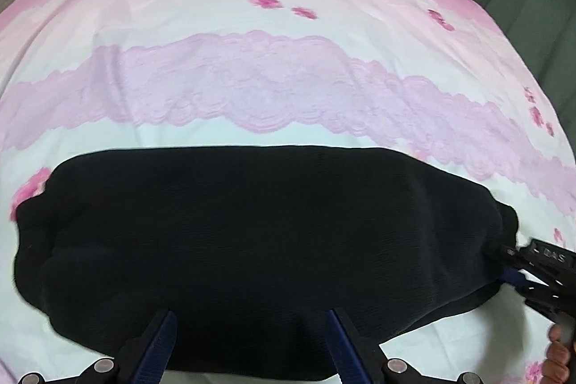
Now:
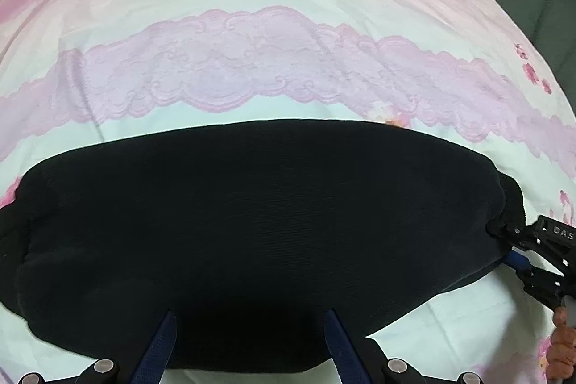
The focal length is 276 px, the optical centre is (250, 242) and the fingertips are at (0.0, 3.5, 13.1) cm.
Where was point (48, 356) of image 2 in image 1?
[65, 354]
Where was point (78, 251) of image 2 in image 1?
[103, 250]
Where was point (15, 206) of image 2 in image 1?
[44, 199]
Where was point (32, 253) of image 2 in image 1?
[58, 248]
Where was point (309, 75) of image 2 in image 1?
[341, 107]
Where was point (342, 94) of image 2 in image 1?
[370, 128]
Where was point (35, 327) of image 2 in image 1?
[57, 324]
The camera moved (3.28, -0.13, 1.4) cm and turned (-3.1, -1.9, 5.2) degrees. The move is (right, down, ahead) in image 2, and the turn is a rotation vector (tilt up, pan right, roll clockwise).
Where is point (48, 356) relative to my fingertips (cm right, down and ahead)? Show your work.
In image 1: (65, 354)
Lens distortion: too large to triangulate
Estimated depth ≈ 18.9 cm
Right of the camera ≈ -18.7 cm
Down from the camera ≈ 10.6 cm
From the fingertips = (right, down, depth) - fingertips = (-18.7, 10.6, 18.9) - (0.0, 3.5, 13.1) = (-18.7, 7.1, 5.8) cm
If I closed now, would that point be between the fingertips? no
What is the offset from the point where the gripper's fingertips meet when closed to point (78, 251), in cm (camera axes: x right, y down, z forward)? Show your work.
In image 1: (103, 250)
Lens distortion: too large to triangulate
Estimated depth ≈ 16.2 cm
Right of the camera ≈ -11.7 cm
Down from the camera ≈ 0.6 cm
From the fingertips = (right, down, depth) - fingertips = (-11.7, 0.6, 16.2) - (0.0, 3.5, 13.1) = (-11.7, -2.9, 3.1) cm
If I closed now, would that point be between the fingertips? no
